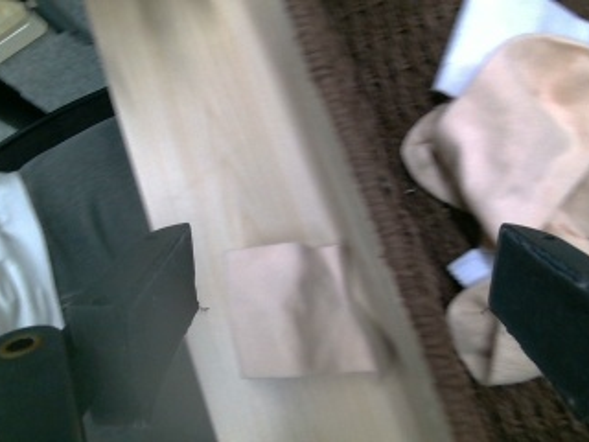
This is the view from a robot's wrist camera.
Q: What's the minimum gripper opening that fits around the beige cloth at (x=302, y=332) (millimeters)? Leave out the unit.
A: 86
